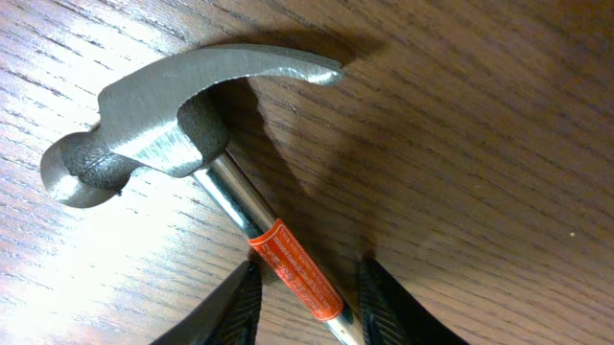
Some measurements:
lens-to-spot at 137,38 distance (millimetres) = 66
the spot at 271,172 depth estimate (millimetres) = 80
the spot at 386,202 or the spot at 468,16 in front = spot at 468,16
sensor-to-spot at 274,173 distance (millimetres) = 80
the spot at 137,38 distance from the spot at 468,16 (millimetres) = 68
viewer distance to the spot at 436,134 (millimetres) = 73
